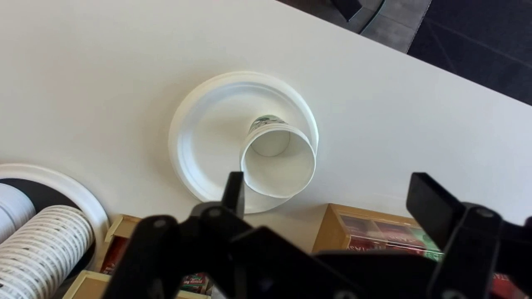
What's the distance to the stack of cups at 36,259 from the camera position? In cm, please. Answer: 36.8 centimetres.
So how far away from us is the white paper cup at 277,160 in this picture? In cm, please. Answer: 46.3 centimetres.
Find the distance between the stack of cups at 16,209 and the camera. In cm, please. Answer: 43.1 centimetres.
